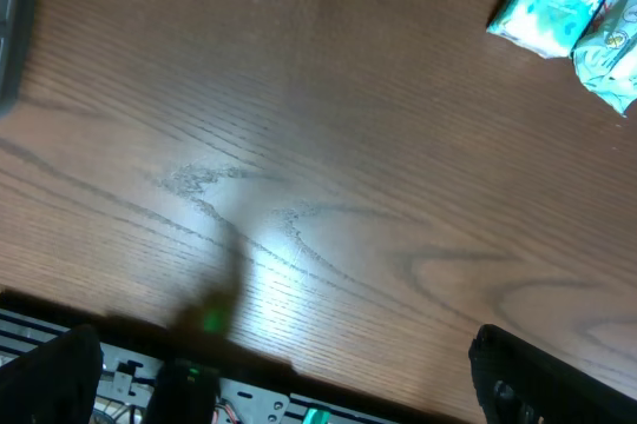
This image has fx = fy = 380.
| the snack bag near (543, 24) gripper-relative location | Right 167 millimetres; up 74 millimetres; forward 201 millimetres |
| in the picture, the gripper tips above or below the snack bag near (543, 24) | Below |
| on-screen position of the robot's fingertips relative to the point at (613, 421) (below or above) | Above |
